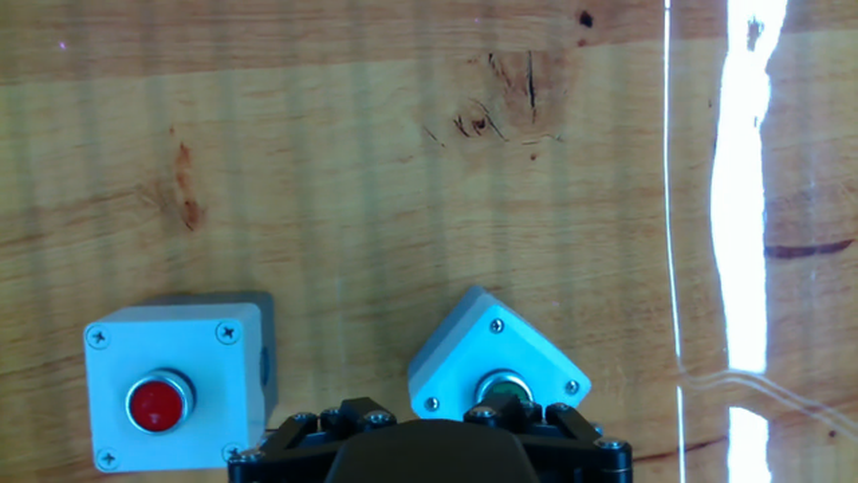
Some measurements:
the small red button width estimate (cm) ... 2.4
